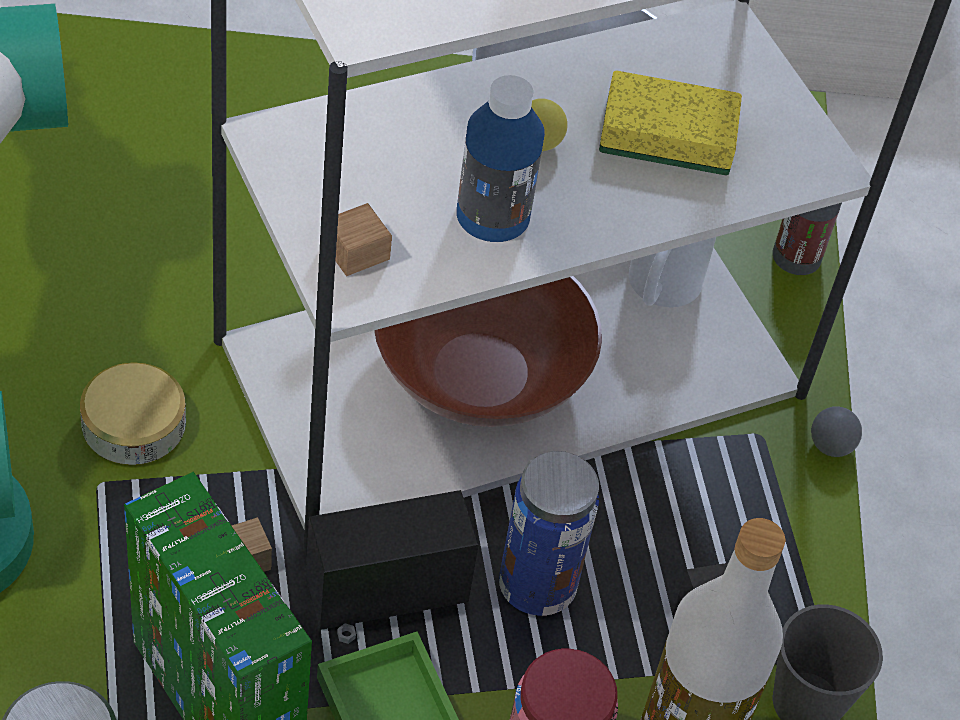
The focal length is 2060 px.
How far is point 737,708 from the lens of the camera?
4.724 ft

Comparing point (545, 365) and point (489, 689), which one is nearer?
point (489, 689)

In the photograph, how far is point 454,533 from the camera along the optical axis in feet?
5.15

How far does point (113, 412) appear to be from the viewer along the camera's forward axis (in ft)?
5.49

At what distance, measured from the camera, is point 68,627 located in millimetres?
1586

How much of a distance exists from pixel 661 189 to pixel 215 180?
0.35m

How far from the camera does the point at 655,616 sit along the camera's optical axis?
64.66 inches

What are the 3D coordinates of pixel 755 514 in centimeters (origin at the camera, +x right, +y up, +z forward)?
(22.9, -12.8, 171.3)

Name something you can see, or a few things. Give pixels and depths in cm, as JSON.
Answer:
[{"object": "box", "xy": [210, 612], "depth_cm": 138.6}, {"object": "bowl", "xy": [498, 354], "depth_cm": 177.3}]

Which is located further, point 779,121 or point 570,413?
point 570,413

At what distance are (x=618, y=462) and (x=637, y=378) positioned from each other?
8.5cm

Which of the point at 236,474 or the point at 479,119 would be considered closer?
the point at 479,119

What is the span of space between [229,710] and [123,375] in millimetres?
380

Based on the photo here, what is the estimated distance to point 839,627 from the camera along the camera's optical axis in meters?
1.58

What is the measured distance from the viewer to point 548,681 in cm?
148.8

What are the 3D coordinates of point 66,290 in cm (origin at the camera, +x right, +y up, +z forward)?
(-35.9, 6.0, 179.0)

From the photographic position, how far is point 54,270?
1.80 metres

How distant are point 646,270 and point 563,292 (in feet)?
0.28
